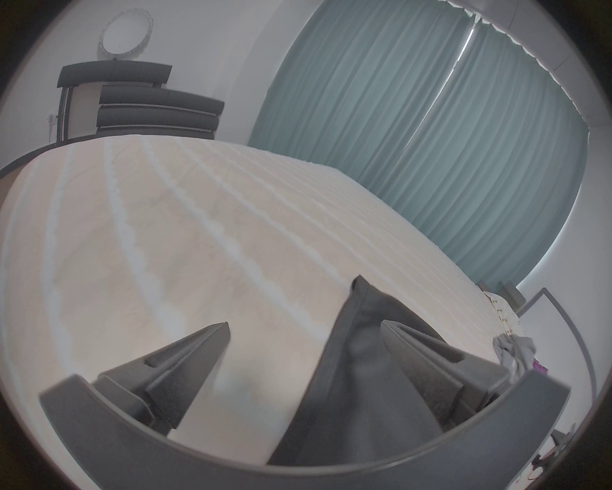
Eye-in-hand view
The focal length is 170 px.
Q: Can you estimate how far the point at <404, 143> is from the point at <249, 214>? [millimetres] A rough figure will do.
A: Approximately 1485 mm
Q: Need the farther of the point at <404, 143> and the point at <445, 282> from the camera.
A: The point at <404, 143>
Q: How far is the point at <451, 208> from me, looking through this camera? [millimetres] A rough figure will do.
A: Approximately 1063 mm
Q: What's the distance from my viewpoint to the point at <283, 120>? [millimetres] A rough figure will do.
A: Approximately 1544 mm
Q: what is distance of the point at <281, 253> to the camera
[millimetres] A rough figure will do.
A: Approximately 178 mm
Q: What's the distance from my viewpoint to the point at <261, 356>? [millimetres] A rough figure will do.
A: Approximately 95 mm
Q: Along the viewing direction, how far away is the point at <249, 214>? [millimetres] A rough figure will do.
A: Approximately 201 mm
